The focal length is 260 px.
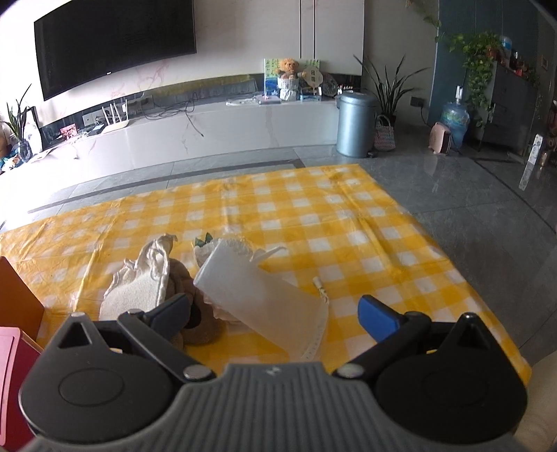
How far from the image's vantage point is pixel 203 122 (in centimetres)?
140.7

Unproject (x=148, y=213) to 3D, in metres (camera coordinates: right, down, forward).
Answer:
(-0.231, -0.037, 0.431)

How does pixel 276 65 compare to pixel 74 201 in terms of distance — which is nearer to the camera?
pixel 74 201

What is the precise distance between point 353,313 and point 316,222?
163mm

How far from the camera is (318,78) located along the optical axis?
1505 millimetres

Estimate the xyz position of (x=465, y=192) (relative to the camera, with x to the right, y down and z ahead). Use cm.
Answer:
(114.9, -25.2, 125.4)

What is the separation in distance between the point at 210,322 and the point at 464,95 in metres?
2.74

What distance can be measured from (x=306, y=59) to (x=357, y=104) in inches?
21.05

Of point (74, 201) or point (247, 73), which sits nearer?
point (74, 201)

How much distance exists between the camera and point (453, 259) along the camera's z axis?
0.87 m

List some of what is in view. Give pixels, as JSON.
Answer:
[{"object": "clear plastic bag", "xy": [264, 298]}]

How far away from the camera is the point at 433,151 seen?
1.69 meters

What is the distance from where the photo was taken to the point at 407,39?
4.693 feet

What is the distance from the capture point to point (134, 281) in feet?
0.81

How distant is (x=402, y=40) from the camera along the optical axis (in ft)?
4.71

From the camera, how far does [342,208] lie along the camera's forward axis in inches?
16.55

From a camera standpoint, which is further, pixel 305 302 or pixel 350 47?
pixel 350 47

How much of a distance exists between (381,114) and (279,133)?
0.78 metres
